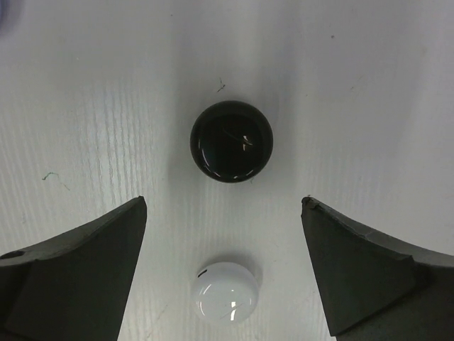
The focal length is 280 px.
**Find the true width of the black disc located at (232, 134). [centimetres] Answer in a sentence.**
From the image, the width of the black disc located at (232, 134) is estimated at 4.8 cm.

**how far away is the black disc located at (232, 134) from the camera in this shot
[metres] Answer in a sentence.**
The z-distance from the camera to the black disc located at (232, 134) is 0.156 m.

